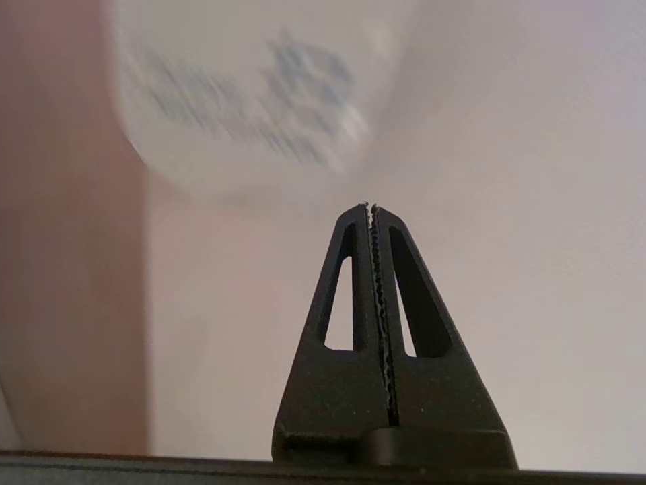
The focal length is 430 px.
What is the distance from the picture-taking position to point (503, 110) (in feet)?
0.622

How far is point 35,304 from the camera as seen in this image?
1.800 ft

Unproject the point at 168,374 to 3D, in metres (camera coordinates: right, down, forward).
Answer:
(-0.127, 0.109, 0.354)

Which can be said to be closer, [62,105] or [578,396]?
[578,396]

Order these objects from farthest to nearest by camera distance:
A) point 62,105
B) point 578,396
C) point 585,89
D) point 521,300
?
point 62,105, point 578,396, point 521,300, point 585,89

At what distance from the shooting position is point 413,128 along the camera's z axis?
0.204 meters

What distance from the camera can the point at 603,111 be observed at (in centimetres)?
18.1

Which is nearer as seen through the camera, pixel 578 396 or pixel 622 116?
pixel 622 116

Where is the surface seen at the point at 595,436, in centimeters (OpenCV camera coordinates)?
(19.2, 13.6, 29.7)

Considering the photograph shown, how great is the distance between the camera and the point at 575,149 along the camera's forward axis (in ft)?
0.629

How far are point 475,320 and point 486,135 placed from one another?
0.116 meters

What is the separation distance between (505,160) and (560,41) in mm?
53

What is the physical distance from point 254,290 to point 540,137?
0.185 metres

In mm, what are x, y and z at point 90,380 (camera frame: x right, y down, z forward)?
(-342, 203, 632)

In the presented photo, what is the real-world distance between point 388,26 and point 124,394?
63.4 cm

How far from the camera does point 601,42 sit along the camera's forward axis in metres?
0.167

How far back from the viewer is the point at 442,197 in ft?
0.718

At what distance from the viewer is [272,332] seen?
0.300 m

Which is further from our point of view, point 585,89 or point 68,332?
point 68,332

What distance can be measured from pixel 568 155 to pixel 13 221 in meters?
0.528

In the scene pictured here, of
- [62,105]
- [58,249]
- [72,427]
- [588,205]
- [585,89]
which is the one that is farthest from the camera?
[72,427]

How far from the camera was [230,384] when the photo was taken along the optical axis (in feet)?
1.134

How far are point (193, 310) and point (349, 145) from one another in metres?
0.167
